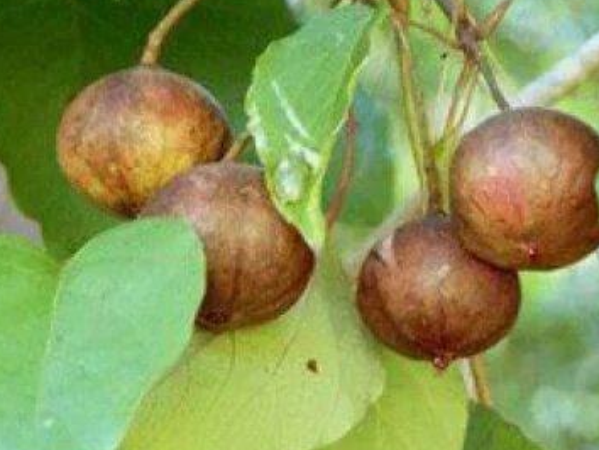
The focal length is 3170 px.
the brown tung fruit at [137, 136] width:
5 centimeters.
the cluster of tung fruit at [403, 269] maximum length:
15 centimeters.
